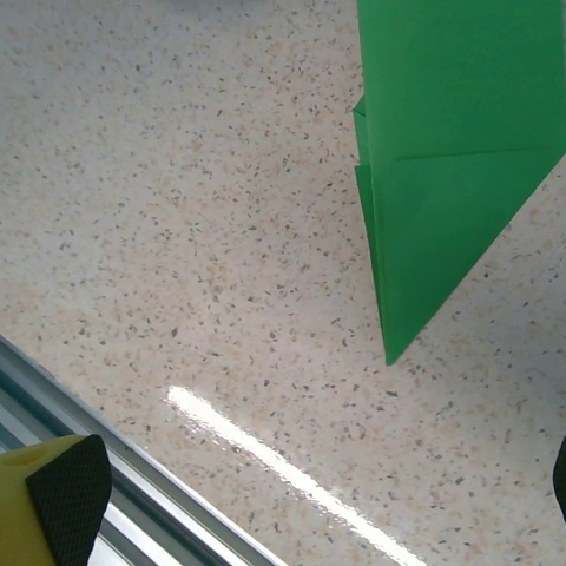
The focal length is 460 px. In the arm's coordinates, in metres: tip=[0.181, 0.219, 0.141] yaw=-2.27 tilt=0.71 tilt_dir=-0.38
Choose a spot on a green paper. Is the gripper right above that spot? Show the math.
Green paper: pixel (462, 126)
Going straight down, the gripper lands at: (403, 415)
Gap right in the image ≈ 0.036 m
Gap up in the image ≈ 0.137 m
Image right, in the arm's axes = (cos(yaw), sin(yaw)) = (cos(-2.27), sin(-2.27)) = (-0.644, -0.765)
Image up, in the arm's axes = (-sin(yaw), cos(yaw)) = (0.765, -0.644)
Move = gap right × image right + gap up × image up = 0.036 × (-0.644, -0.765) + 0.137 × (0.765, -0.644) = (0.082, -0.116) m
New position = tip + move = (0.181, 0.219) + (0.082, -0.116) = (0.263, 0.103) m
Length of the move = √(0.082² + (-0.116)²) = 0.142 m
Lined up (within 0.02 m)? 0.142 ≥ 0.02, so no
